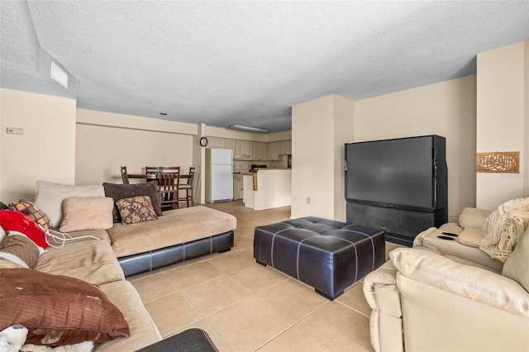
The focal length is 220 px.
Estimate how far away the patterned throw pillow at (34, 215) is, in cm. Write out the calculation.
Opposite edges: (10, 203), (53, 227)
True span ≈ 42.1 cm
Apparent span = √((53 − 10)² + (227 − 203)²) = 49 px
Distance from the camera = focal length × true span ÷ apparent span = 220 × 42.1 ÷ 49 = 189.0 cm
